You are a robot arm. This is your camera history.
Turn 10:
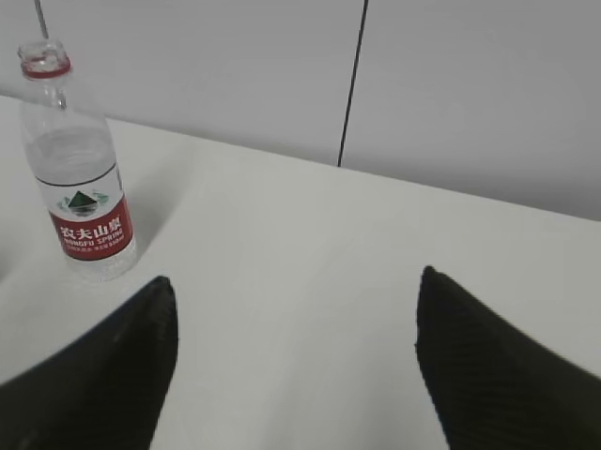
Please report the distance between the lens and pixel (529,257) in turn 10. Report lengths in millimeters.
521 mm
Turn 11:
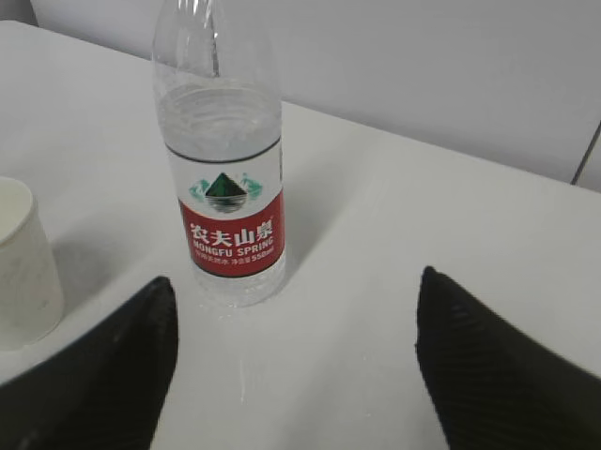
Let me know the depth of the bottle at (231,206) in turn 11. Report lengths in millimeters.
248 mm
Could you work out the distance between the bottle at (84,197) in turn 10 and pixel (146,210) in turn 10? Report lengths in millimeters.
152 mm
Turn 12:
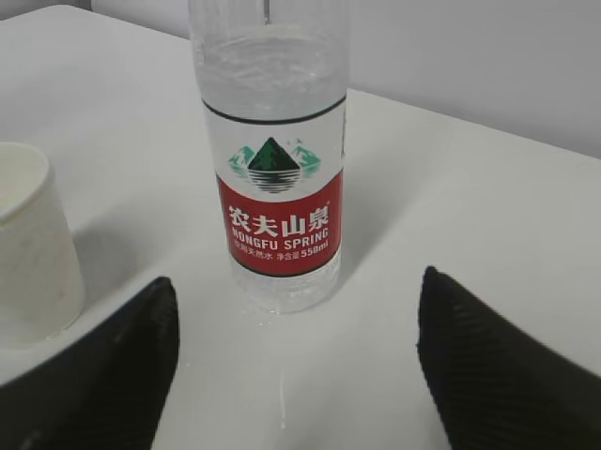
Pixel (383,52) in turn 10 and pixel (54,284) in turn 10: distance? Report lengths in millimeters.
427 mm
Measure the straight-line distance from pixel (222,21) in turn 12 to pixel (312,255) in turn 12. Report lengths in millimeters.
116 mm
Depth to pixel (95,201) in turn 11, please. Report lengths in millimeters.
397 mm
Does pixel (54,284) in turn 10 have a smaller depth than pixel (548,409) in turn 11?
no
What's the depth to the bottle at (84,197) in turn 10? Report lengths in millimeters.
372 mm
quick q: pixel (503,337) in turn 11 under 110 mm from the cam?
yes
